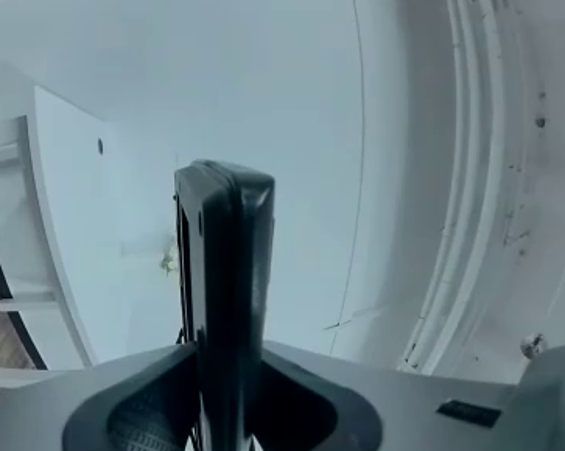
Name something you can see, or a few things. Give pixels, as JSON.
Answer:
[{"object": "keyboard", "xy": [226, 290]}]

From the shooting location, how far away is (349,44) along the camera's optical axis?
124.6 centimetres

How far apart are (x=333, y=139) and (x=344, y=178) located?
0.254 meters

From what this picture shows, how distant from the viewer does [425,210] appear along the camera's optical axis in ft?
6.596

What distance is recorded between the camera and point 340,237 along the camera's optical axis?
5.310ft

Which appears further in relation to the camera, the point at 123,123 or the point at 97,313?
the point at 123,123

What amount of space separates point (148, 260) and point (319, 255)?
3.487 ft

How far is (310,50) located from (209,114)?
689 millimetres

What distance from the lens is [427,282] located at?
6.869ft

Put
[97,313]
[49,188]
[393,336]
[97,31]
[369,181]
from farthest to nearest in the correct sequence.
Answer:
[393,336] → [369,181] → [97,31] → [97,313] → [49,188]

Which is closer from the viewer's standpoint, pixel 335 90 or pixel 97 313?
pixel 97 313

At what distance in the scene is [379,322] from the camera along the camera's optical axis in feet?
7.292

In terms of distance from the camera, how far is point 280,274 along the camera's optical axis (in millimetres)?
1486

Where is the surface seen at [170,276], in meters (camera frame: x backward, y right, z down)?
(-1.146, -0.592, 0.279)

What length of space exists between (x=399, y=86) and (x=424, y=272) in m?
1.637

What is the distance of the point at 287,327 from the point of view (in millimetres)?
1675

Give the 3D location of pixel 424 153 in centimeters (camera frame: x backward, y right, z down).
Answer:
(-180.3, 115.3, -56.3)

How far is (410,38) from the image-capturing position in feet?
4.770
